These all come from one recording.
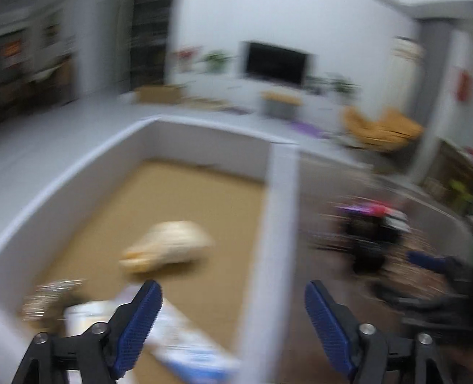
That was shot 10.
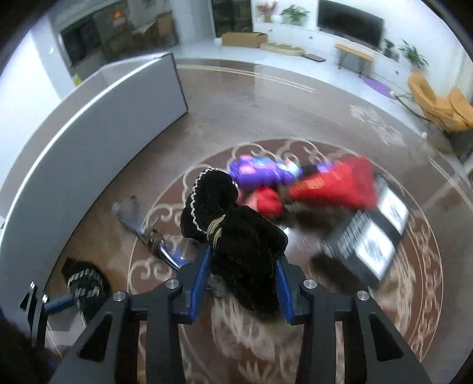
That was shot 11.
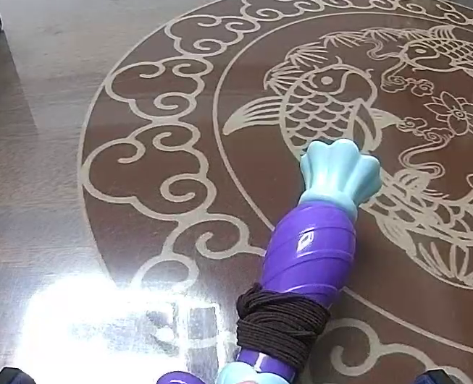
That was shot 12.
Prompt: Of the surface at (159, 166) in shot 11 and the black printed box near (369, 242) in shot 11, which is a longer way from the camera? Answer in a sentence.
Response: Looking at the surface at (159, 166) in shot 11 and the black printed box near (369, 242) in shot 11, the one further back is the surface at (159, 166) in shot 11.

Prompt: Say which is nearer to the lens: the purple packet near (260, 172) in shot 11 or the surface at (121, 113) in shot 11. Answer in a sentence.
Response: Of the purple packet near (260, 172) in shot 11 and the surface at (121, 113) in shot 11, the lower depth value goes to the purple packet near (260, 172) in shot 11.

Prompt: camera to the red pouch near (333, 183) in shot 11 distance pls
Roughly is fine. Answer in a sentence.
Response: From where the picture was taken, the red pouch near (333, 183) in shot 11 is about 0.1m away.

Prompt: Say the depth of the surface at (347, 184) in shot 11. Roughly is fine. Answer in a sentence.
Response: The camera is separated from the surface at (347, 184) in shot 11 by 0.1m.

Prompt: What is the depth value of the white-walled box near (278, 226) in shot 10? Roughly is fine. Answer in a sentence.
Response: The camera sees the white-walled box near (278, 226) in shot 10 at a depth of 0.2m.

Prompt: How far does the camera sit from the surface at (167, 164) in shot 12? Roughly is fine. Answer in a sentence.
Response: The surface at (167, 164) in shot 12 has a depth from the camera of 0.2m.

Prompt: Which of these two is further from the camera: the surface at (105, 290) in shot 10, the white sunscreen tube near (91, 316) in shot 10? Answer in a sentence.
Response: Seen from the camera, of the surface at (105, 290) in shot 10 and the white sunscreen tube near (91, 316) in shot 10 the further one is the surface at (105, 290) in shot 10.

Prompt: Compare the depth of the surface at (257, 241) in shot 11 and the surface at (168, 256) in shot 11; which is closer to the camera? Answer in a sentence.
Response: Of the surface at (257, 241) in shot 11 and the surface at (168, 256) in shot 11, the lower depth value goes to the surface at (257, 241) in shot 11.

